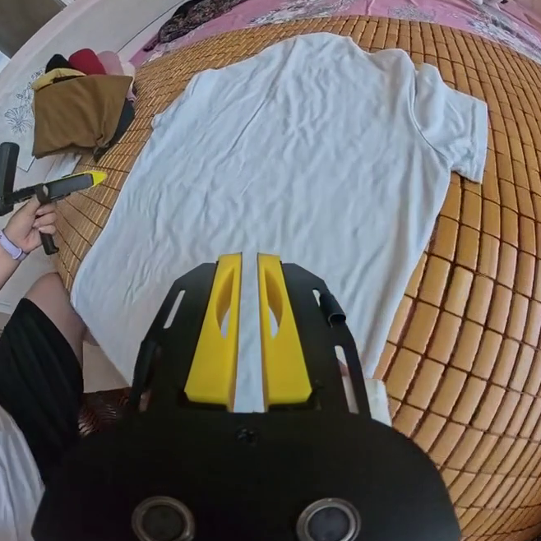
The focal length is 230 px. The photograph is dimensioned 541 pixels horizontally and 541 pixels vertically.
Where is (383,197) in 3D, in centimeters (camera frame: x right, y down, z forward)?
(10.8, -6.6, 19.7)

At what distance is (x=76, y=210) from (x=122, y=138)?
0.693 feet

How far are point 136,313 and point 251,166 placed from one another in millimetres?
234

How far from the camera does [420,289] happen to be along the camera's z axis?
17.0 cm

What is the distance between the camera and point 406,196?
0.629 ft

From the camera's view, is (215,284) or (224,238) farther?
(224,238)

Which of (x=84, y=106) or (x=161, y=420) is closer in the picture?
(x=161, y=420)

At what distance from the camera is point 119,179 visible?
36.6cm

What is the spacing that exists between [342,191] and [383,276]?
9.1cm

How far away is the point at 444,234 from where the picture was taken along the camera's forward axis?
171mm

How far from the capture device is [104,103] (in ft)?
1.249

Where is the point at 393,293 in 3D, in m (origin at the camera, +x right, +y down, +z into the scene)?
(0.100, 0.019, 0.175)

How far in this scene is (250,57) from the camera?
13.59 inches

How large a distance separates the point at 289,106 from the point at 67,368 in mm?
605

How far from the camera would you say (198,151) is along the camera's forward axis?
0.299 metres

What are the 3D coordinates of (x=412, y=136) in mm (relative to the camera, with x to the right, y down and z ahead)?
(160, -142, 201)

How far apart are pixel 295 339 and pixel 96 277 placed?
1.221 ft

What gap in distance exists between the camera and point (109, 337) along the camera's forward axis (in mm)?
273

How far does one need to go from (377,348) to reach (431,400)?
0.067 m

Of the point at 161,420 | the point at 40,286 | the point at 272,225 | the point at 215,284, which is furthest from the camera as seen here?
the point at 40,286

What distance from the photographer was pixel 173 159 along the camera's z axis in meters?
0.310

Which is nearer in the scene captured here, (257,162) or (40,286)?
(257,162)

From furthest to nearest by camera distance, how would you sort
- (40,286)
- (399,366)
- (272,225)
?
(40,286) → (272,225) → (399,366)
